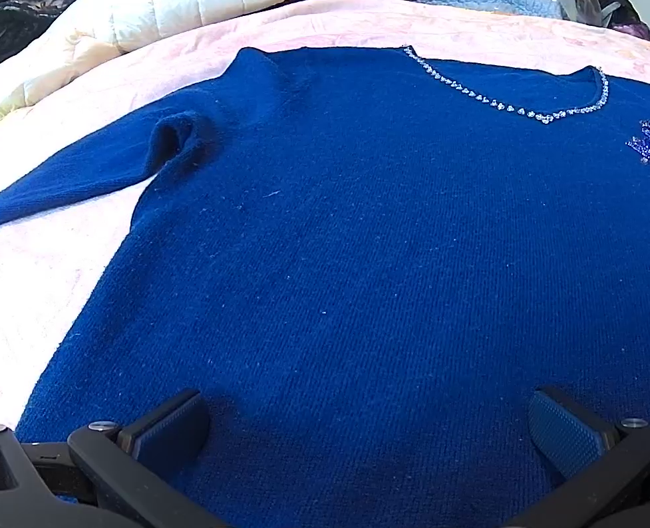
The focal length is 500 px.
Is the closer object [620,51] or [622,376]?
[622,376]

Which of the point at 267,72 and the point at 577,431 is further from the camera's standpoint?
the point at 267,72

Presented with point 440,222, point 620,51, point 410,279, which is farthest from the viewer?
point 620,51

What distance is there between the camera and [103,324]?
167mm

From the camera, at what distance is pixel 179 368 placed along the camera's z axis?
15.7cm

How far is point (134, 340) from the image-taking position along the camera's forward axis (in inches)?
6.55

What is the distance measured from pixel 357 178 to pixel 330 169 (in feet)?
0.056

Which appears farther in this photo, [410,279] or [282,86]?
[282,86]

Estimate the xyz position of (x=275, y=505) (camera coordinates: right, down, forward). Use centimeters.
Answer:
(-1.4, 6.3, 11.9)

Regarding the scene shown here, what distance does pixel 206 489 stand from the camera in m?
0.124

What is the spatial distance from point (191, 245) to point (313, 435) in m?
0.105

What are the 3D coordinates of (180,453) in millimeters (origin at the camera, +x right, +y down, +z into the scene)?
(-38, 49, 120)

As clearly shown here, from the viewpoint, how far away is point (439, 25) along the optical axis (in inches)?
20.77

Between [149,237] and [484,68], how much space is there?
0.317m

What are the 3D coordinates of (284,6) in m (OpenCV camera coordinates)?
(-0.059, -0.337, 0.594)

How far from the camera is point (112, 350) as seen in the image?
16.1cm

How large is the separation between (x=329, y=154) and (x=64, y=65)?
445mm

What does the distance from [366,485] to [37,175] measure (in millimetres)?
262

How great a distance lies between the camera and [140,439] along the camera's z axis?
9.8 centimetres

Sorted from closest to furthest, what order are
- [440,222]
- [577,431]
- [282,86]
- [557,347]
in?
[577,431], [557,347], [440,222], [282,86]

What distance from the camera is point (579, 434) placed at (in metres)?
0.099

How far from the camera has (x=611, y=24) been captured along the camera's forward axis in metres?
1.619

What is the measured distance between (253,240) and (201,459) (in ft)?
0.332
